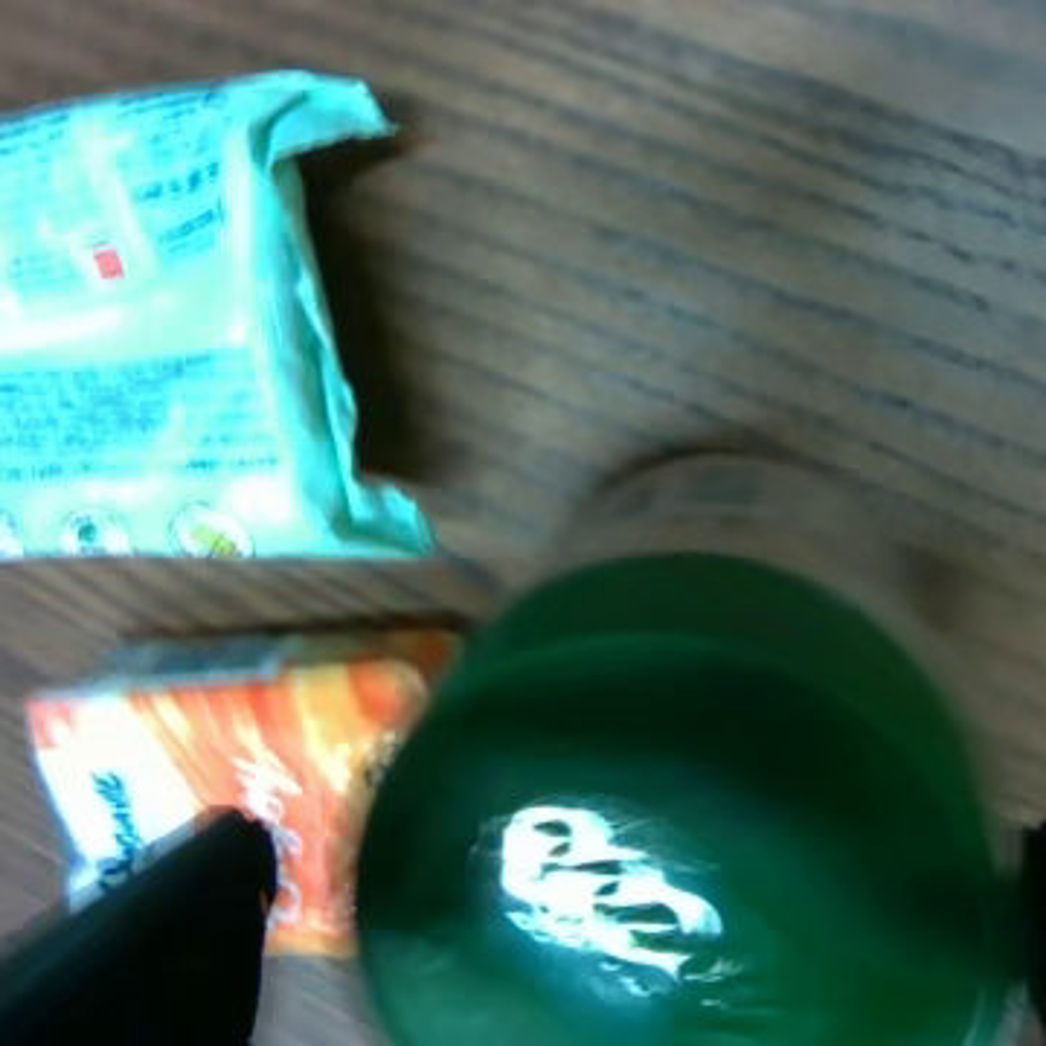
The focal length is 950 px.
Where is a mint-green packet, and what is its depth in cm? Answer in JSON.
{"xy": [39, 300], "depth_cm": 14.8}
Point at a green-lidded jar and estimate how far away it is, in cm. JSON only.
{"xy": [684, 855], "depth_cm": 8.0}
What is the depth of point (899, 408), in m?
0.155
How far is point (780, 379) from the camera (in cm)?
15.7
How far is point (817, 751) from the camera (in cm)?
8.1
